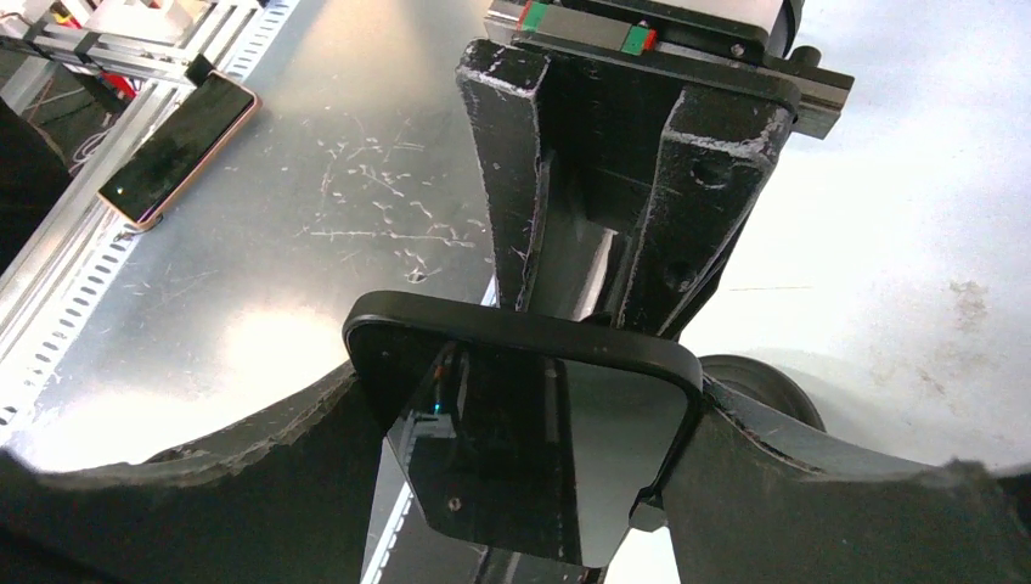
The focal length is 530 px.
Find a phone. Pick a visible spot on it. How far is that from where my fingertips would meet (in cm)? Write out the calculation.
Where the fingertips would meet: at (517, 355), depth: about 14.9 cm
Phone: at (220, 106), depth: about 50.5 cm
Forward = object depth - fingertip depth = 50.5 - 14.9 = 35.6 cm
Right of the fingertips: about -29.1 cm
Down from the fingertips: about -19.9 cm
Total distance = sqrt(forward^2 + right^2 + down^2) = sqrt(35.6^2 + (-29.1)^2 + (-19.9)^2) = 50.1 cm
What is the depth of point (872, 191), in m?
0.371
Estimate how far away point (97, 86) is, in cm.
140.9
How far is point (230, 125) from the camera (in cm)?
49.4
